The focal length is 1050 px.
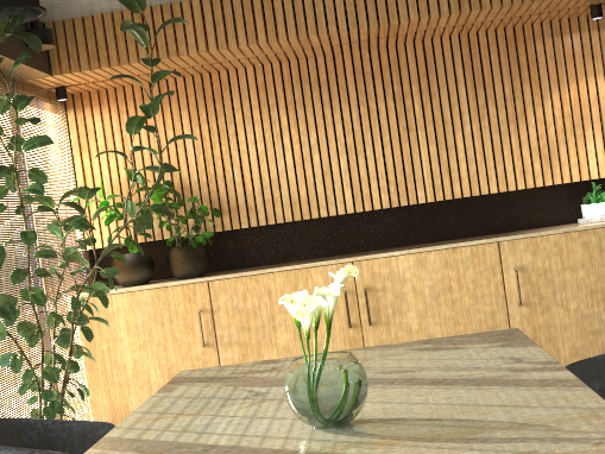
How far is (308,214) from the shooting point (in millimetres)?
9468

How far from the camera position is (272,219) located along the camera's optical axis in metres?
9.50

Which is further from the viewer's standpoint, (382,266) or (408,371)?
(382,266)

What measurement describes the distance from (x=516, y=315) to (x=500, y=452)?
5928 mm

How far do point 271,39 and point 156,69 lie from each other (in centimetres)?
113

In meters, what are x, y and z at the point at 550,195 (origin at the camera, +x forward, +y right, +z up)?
(9.53, 2.23, 0.28)

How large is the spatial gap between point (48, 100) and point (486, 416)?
654cm

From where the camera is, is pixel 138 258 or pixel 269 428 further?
pixel 138 258

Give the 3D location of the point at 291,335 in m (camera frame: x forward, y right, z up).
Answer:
(8.89, -0.09, -0.92)

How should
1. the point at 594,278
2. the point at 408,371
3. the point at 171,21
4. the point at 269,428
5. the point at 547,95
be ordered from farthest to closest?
the point at 547,95 → the point at 594,278 → the point at 171,21 → the point at 408,371 → the point at 269,428

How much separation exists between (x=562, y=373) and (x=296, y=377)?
1.12 m

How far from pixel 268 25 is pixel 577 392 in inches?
208

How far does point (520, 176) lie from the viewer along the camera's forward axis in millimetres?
9342

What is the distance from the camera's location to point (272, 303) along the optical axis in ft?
29.2

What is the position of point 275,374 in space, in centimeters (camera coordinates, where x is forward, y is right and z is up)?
(506, -13, -71)

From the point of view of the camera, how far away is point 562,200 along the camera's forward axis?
31.2 ft

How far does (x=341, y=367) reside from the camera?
357 centimetres

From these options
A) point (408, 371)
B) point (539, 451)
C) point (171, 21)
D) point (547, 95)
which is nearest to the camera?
point (539, 451)

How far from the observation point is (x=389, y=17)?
833 cm

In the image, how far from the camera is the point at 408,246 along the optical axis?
9474 millimetres

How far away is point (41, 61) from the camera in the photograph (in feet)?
27.0

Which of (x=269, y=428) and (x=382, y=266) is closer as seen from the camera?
(x=269, y=428)

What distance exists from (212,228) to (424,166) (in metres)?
1.99
